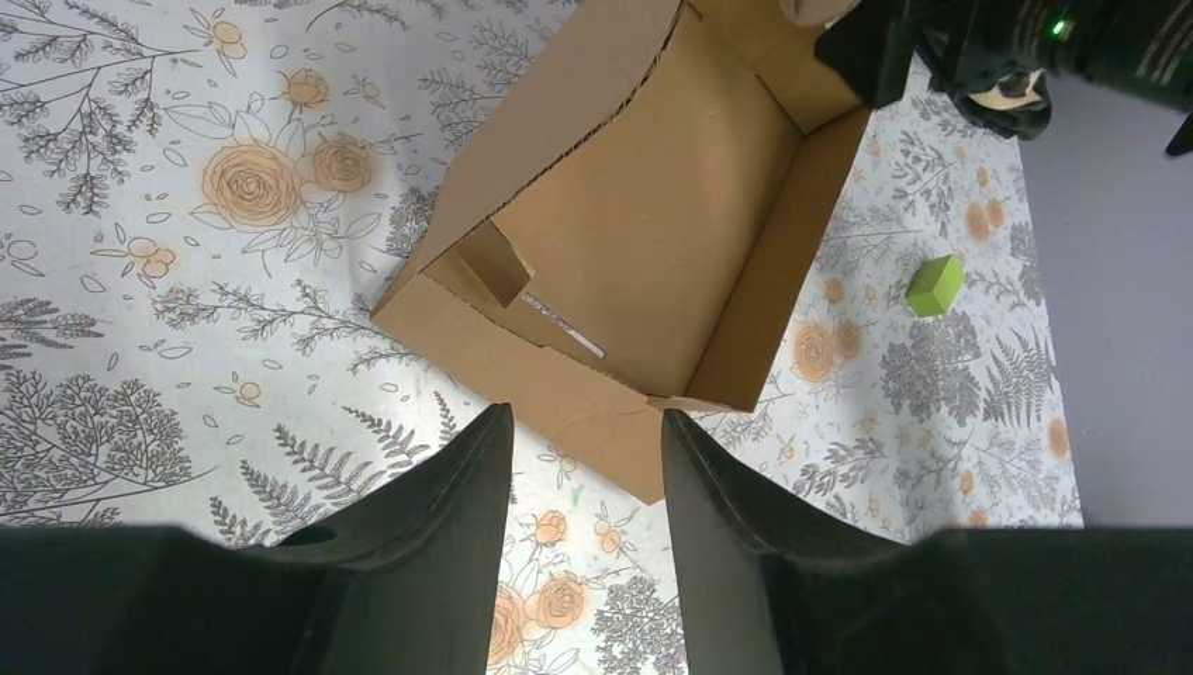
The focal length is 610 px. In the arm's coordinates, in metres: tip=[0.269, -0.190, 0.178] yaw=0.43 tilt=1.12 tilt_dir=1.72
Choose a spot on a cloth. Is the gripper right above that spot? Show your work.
Cloth: at (234, 132)
Spot straight below the gripper: (418, 434)
Gap right in the picture: about -0.091 m
Gap up in the picture: about 0.133 m
Picture right, in the arm's axes = (cos(yaw), sin(yaw)) = (cos(0.43), sin(0.43)) = (0.909, 0.417)
Picture up, in the arm's axes = (-sin(yaw), cos(yaw)) = (-0.417, 0.909)
Move = gap right * picture right + gap up * picture up = -0.091 * (0.909, 0.417) + 0.133 * (-0.417, 0.909) = (-0.138, 0.083) m
New position = tip + move = (0.269, -0.190) + (-0.138, 0.083) = (0.131, -0.107) m
Distance to move = sqrt((-0.138)^2 + 0.083^2) = 0.161 m
Lined up (within 0.02 m)? 0.161 >= 0.02, so no
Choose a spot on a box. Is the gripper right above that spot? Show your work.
Box: at (594, 291)
Spot straight below the gripper: (418, 434)
Gap right in the picture: about 0.096 m
Gap up in the picture: about 0.084 m
Picture right, in the arm's axes = (cos(yaw), sin(yaw)) = (cos(0.43), sin(0.43)) = (0.909, 0.417)
Picture up, in the arm's axes = (-sin(yaw), cos(yaw)) = (-0.417, 0.909)
Move = gap right * picture right + gap up * picture up = 0.096 * (0.909, 0.417) + 0.084 * (-0.417, 0.909) = (0.052, 0.116) m
New position = tip + move = (0.269, -0.190) + (0.052, 0.116) = (0.321, -0.074) m
Distance to move = sqrt(0.052^2 + 0.116^2) = 0.127 m
Lined up (within 0.02 m)? 0.127 >= 0.02, so no
